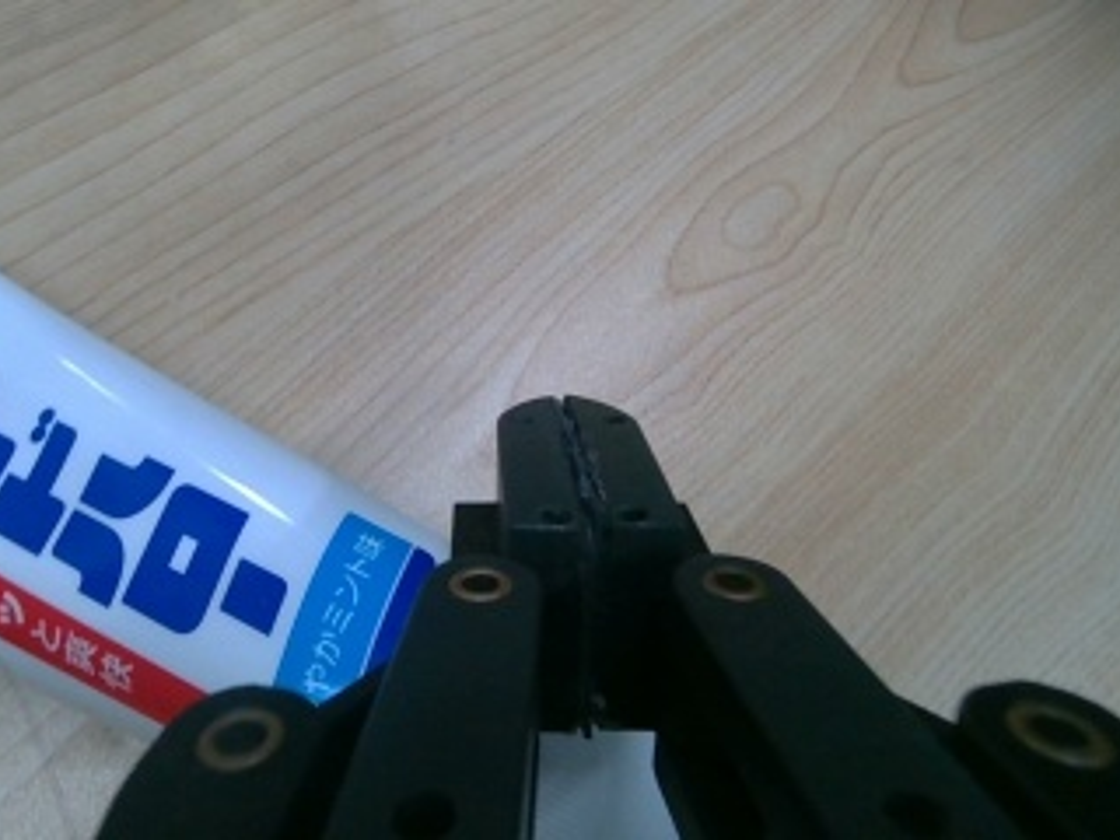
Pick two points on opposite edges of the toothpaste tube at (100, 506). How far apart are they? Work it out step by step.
Physical size ~ 4.5 cm
Opposite edges: (4, 663), (175, 386)
Size in pixels = sqrt((175 - 4)**2 + (663 - 386)**2) = 326 px
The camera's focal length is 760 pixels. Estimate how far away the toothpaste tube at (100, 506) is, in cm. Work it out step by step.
Distance = focal length * physical size / size in pixels = 760 * 4.5 / 326 = 10.5 cm
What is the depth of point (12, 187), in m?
0.154
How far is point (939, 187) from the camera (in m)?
0.181
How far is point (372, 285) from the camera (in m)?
0.153
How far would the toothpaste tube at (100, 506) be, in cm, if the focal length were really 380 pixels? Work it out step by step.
Distance = focal length * physical size / size in pixels = 380 * 4.5 / 326 = 5.2 cm
